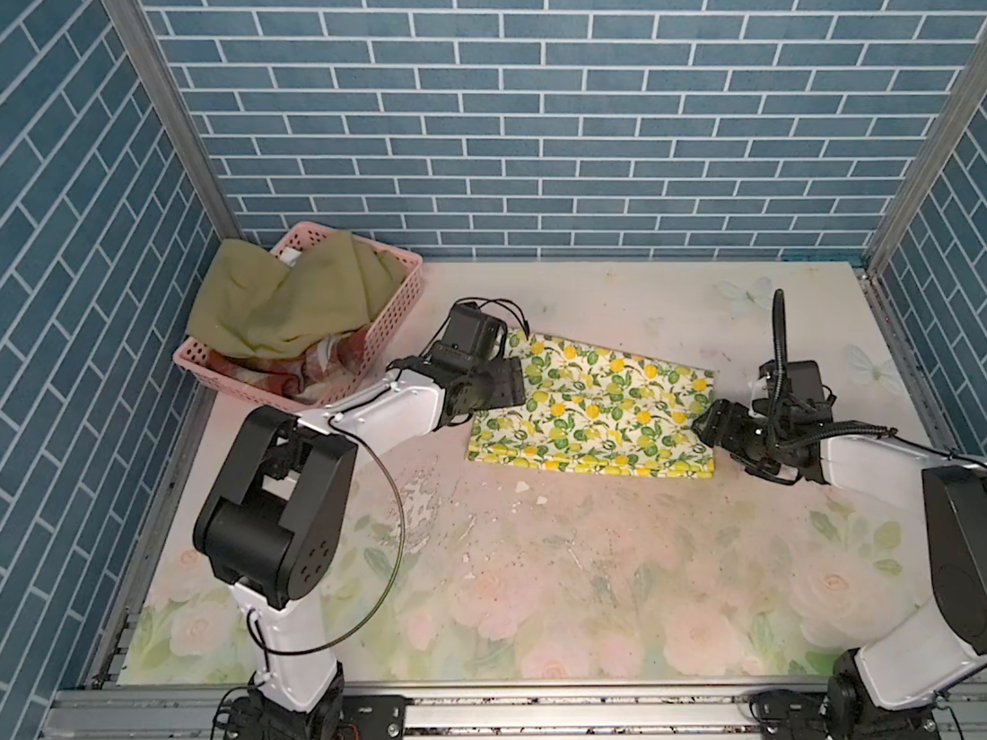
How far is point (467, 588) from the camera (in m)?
0.861
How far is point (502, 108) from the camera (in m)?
1.042
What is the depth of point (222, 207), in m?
1.155
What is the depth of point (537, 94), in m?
1.015
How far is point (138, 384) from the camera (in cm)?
94.2
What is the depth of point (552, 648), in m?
0.814
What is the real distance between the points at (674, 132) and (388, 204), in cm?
51.0
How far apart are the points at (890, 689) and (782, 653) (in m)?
0.208
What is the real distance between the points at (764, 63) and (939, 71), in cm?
26.8
